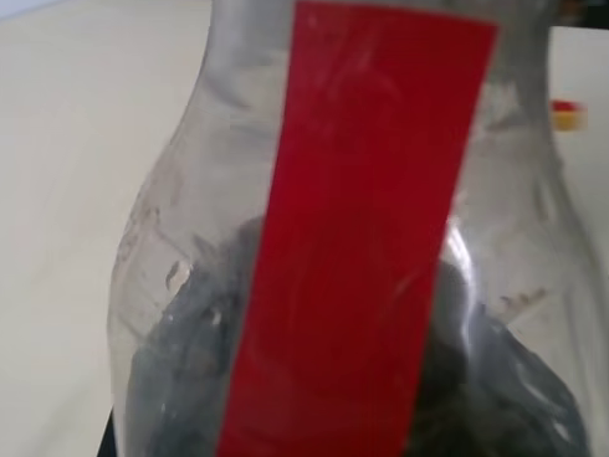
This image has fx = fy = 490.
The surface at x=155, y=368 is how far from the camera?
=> 0.083 metres
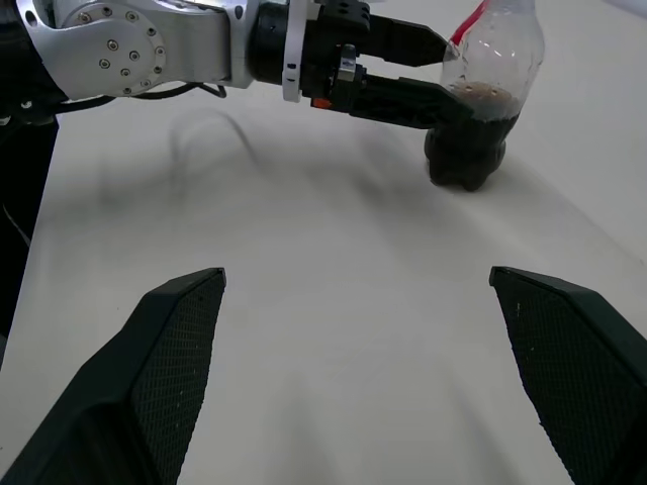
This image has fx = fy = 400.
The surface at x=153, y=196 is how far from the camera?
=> 0.302 metres
